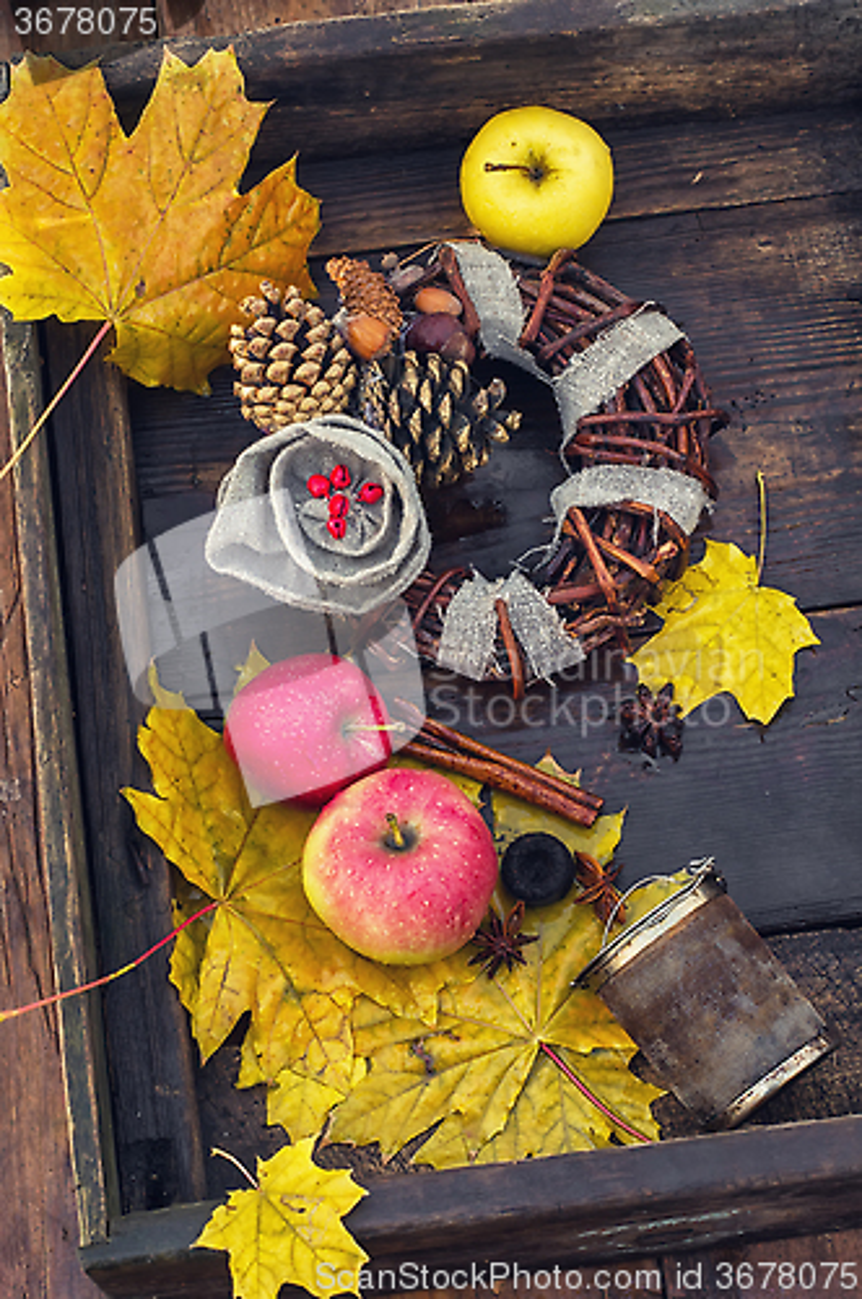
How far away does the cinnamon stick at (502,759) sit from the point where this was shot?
Around 61.4 centimetres.
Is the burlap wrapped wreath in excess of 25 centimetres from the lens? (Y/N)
Y
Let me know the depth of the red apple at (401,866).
The red apple at (401,866) sits about 57.1 centimetres away.
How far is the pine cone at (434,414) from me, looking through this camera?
Close to 58.8 centimetres.
